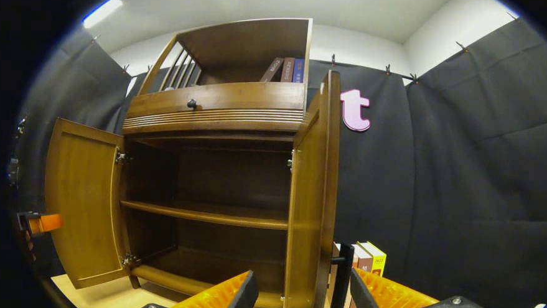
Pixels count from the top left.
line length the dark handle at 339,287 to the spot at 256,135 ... 40.4 cm
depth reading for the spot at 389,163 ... 94.3 cm
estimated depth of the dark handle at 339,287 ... 17.2 cm
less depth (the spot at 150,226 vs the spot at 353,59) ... the spot at 150,226
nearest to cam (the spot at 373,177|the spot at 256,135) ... the spot at 256,135
